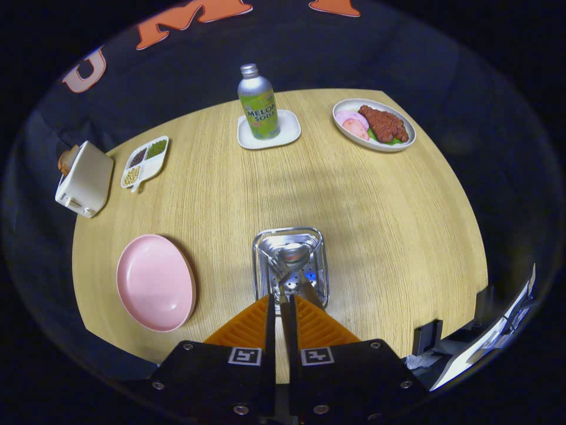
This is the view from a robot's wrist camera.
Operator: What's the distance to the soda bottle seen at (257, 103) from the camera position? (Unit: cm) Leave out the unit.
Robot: 27.8
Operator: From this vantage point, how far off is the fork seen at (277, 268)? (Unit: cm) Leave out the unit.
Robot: 27.0
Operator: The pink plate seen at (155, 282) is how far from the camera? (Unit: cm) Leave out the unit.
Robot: 27.9
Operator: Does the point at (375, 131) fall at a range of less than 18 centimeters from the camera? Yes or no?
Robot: no
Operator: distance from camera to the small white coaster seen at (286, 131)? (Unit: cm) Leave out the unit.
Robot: 38.4
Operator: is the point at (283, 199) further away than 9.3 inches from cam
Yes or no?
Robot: yes
